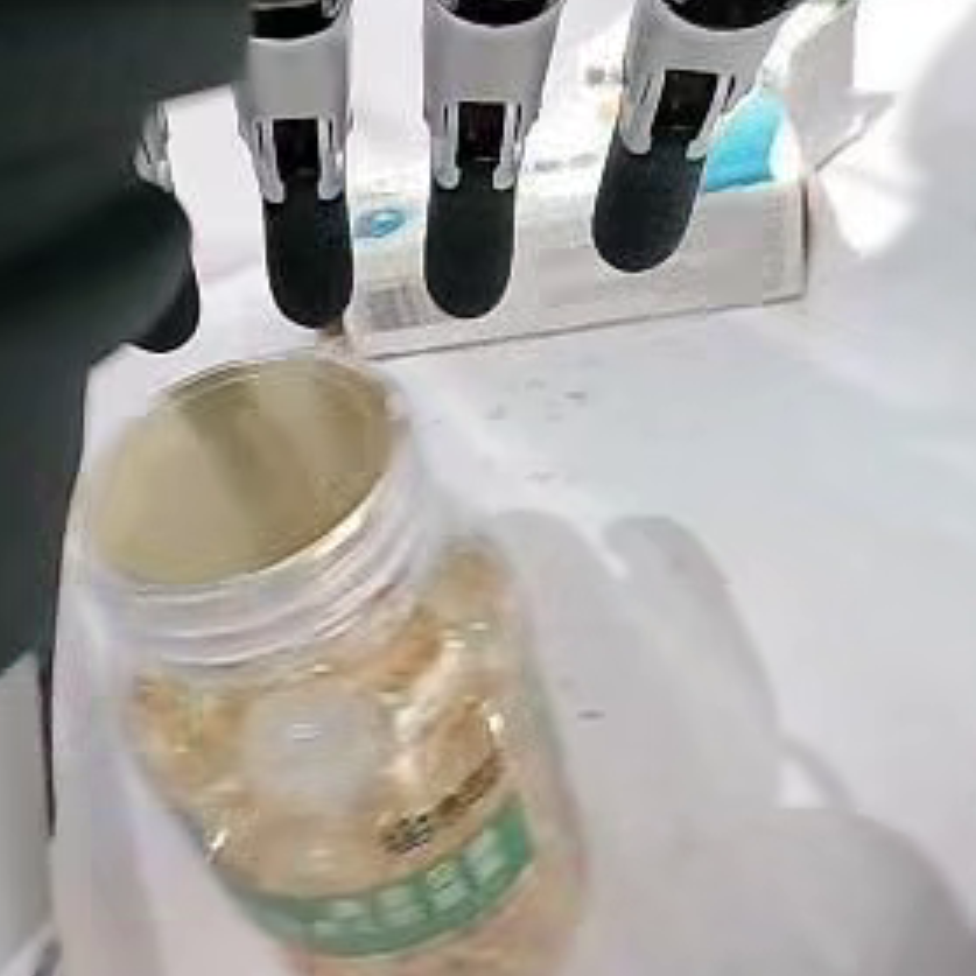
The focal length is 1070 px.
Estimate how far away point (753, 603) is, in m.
0.215
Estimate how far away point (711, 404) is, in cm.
26.0
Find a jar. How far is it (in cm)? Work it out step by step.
Location: (337, 718)
Endpoints: (137, 756), (529, 653)
Size in the image = sqrt((529 - 137)**2 + (756 - 653)**2) = 405 px
Actual size ~ 5.1 cm
Depth = focal length * actual size / size in the image = 1070 * 5.1 / 405 = 13.5 cm
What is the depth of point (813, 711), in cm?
19.5
